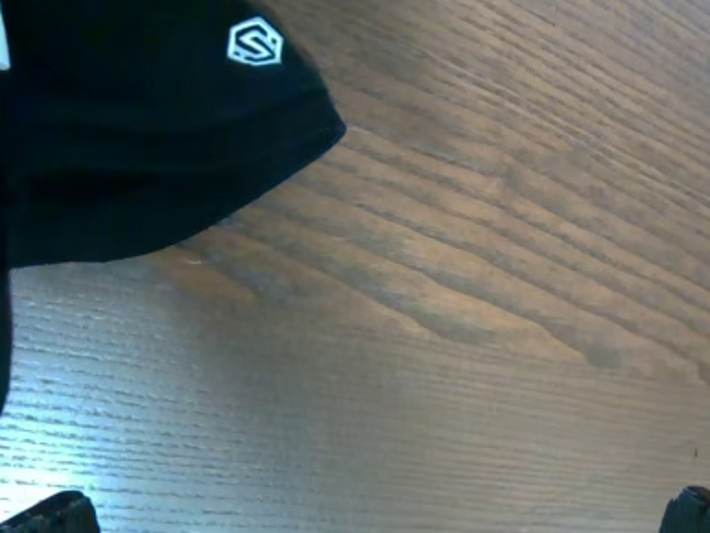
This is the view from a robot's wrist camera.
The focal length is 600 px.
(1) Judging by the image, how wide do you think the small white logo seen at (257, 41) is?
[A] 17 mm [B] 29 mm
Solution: A
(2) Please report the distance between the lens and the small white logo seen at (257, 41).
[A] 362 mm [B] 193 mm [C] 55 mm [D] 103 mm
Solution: B
